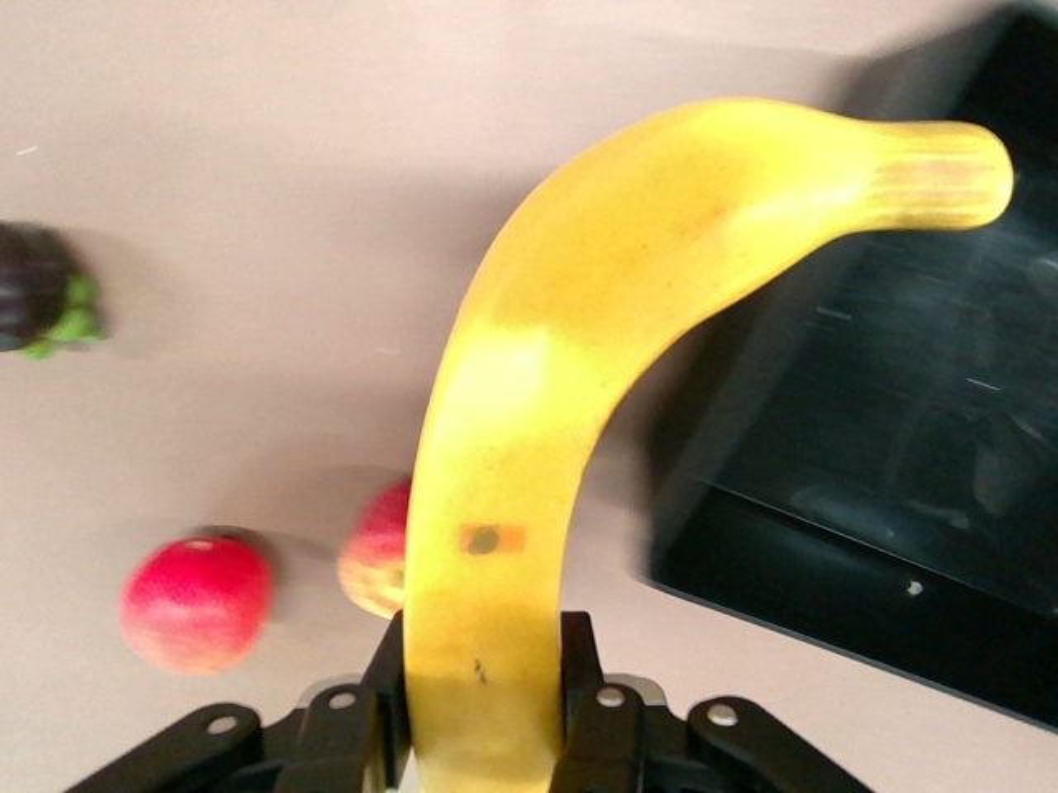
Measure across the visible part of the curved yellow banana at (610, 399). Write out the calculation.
Actual span ≈ 12.4 cm
Endpoints: (405, 660), (834, 116)
Span in pixels = sqrt((834 - 405)^2 + (660 - 116)^2) = 693 px
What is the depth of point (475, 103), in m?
0.29
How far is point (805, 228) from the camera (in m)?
0.10
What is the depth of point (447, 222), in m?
0.31
